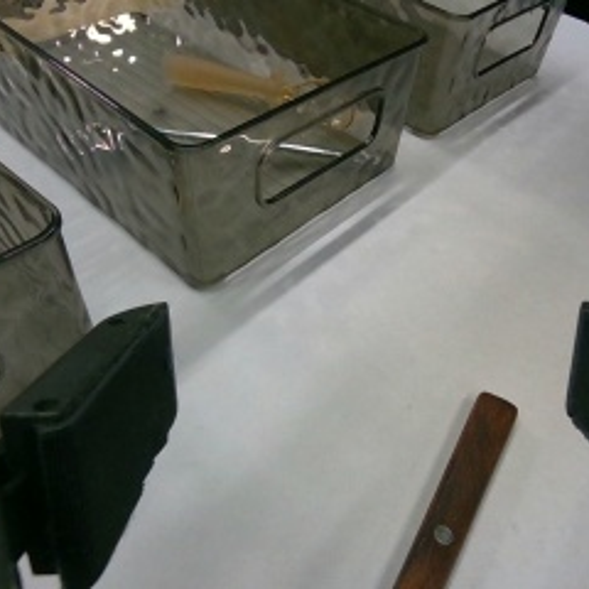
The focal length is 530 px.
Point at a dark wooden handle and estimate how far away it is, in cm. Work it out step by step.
Pixel: (438, 546)
Edges: (437, 487), (477, 505)
Apparent span = sqrt((477 - 437)**2 + (505 - 487)**2) = 44 px
Physical span ~ 1.5 cm
Distance = focal length * physical span / apparent span = 530 * 1.5 / 44 = 18.1 cm
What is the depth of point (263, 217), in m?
0.24
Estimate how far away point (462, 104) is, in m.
0.34
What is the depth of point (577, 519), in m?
0.19
